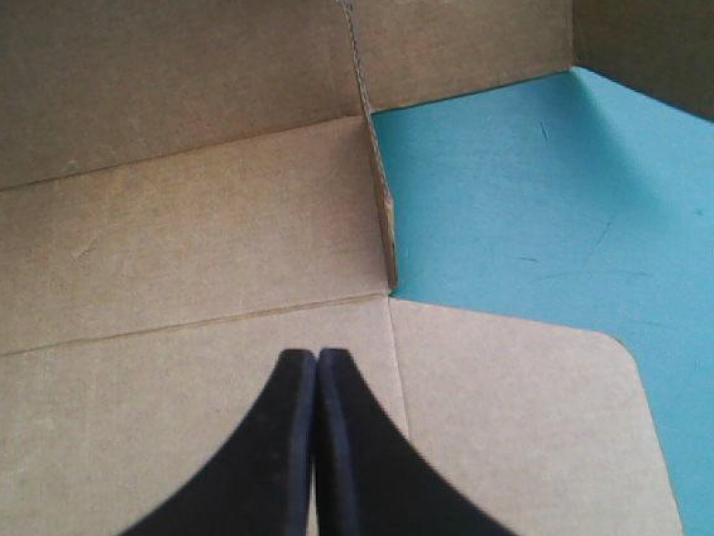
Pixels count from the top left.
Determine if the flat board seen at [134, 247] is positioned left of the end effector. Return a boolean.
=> True
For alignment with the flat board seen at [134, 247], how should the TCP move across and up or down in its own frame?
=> Go 9.6 cm to the left and 5.5 cm down.
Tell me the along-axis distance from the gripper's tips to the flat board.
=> Roughly 20.9 cm ahead of the tips.
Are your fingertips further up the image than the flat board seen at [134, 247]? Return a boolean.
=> False.
